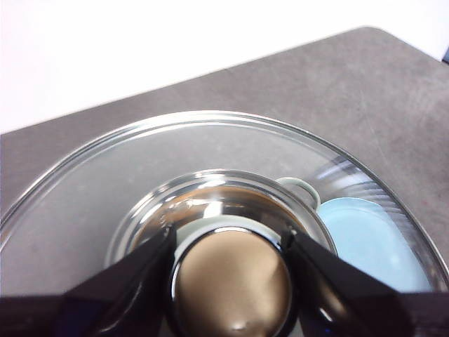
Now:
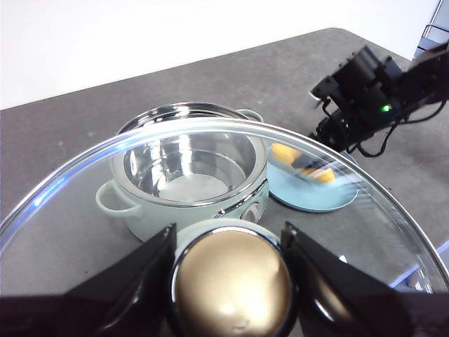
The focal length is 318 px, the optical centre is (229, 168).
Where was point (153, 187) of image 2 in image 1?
hidden
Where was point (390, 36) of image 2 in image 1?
[425, 33]
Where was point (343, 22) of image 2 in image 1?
[378, 19]
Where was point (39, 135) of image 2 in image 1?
[13, 188]
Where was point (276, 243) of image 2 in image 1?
on the gripper
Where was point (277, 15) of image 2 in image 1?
[306, 14]
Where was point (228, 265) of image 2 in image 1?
moved
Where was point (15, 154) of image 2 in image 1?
out of view
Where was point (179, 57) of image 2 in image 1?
[189, 69]
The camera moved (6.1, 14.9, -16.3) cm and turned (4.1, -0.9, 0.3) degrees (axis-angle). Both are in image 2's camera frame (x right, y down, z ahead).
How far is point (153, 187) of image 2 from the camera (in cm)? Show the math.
In image 1: hidden, so can't triangulate
Depth ≈ 49.5 cm
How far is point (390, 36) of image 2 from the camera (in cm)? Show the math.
In image 1: (425, 33)
Lens distortion: small
Without the rotation = (425, 33) rotated by (-4.1, 0.9, -0.3) degrees = (426, 57)
Disparity in x = 426 - 390 = 36 px
Pixels from centre = 426 - 229 = 197 px
Depth = (focal length · move right - pixels from centre · move ahead) / disparity = (318 · 6.1 - 197 · (-16.3)) / 36 = (1939.8 - (-3211.1)) / 36 = 5150.9 / 36 = 143.1 cm
